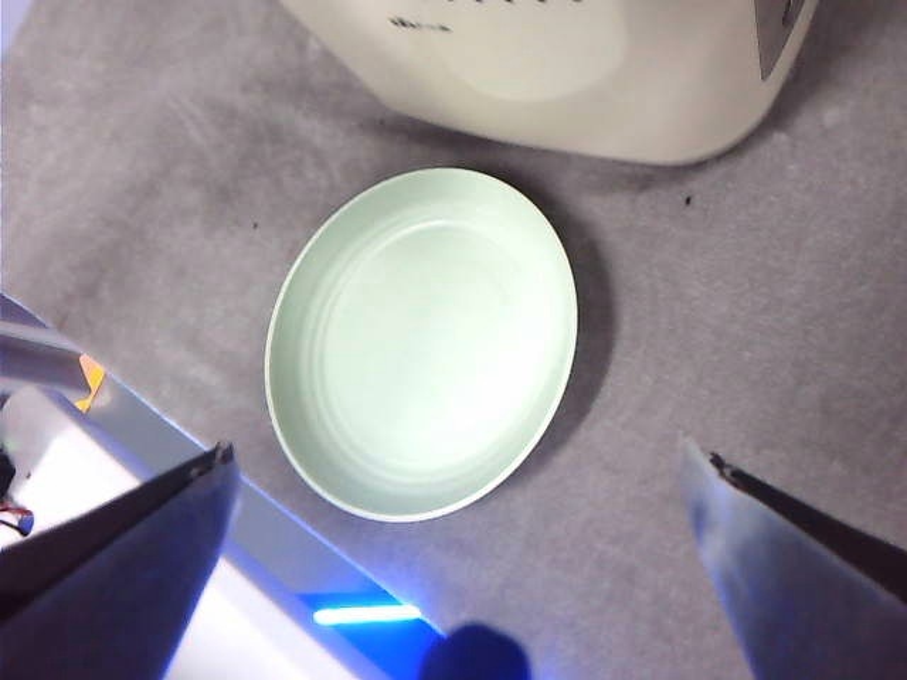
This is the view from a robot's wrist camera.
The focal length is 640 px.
[INFO] the pale green plate at (423,332) distance from fingertips: 9.6 inches
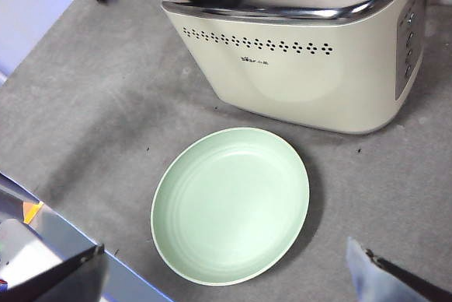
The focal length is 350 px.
[INFO] the cream toaster at (331,65) distance from fingertips: 9.3 inches
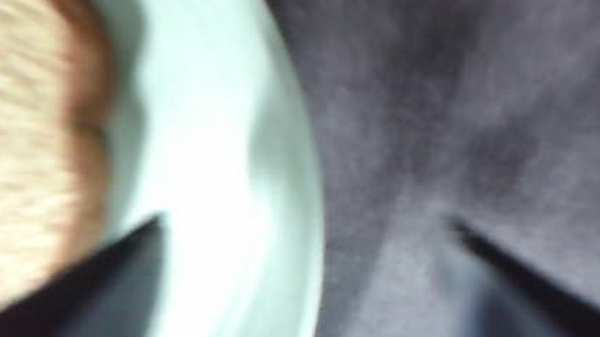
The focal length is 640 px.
[INFO] the plate at (212,147) distance from fingertips: 1.5 inches
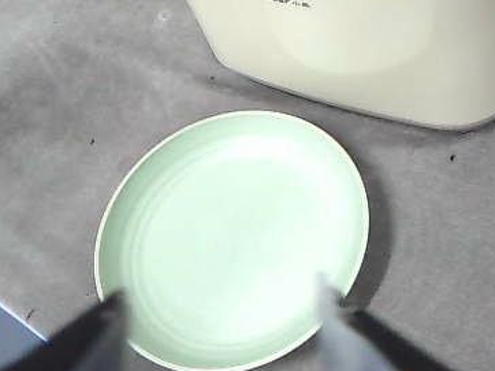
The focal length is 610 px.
[INFO] the pale green plate at (222,227) distance from fingertips: 12.5 inches
